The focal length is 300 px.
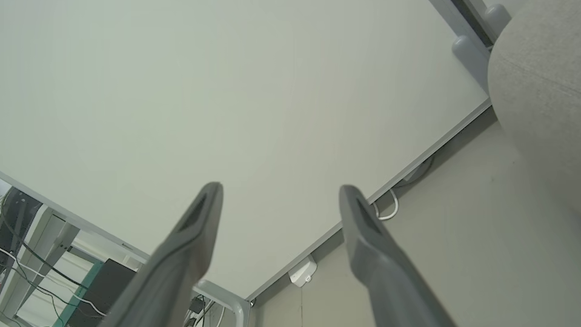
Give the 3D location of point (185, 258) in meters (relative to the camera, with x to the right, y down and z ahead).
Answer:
(-0.027, 0.025, 0.076)

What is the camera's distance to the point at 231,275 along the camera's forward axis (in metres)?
0.931

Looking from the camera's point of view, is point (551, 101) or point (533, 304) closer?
point (551, 101)

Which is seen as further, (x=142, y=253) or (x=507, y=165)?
(x=142, y=253)

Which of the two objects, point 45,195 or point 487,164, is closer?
point 487,164

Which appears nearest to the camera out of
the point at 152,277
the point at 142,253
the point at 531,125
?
the point at 152,277

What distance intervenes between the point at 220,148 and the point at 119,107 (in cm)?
24.3

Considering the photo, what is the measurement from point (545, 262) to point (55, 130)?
3.378 feet

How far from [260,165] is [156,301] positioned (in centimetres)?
68.4

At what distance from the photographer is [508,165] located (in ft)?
2.056

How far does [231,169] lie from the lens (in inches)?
29.43

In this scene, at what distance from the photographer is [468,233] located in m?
0.604

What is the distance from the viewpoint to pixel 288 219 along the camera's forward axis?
826 mm

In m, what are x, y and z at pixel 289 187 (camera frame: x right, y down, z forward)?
(-0.003, 0.064, 0.777)

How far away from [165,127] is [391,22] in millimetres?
540

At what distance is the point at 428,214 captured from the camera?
0.714 meters

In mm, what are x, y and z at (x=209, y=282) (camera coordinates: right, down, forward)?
(-264, 388, 940)

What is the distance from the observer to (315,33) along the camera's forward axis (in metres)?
0.607

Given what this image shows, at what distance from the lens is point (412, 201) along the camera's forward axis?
0.779 metres

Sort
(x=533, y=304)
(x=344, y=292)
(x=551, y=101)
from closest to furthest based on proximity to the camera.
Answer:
(x=551, y=101) → (x=533, y=304) → (x=344, y=292)

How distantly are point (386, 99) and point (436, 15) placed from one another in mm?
183

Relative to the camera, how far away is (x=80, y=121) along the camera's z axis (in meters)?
0.678

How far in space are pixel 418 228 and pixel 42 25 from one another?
0.932 meters
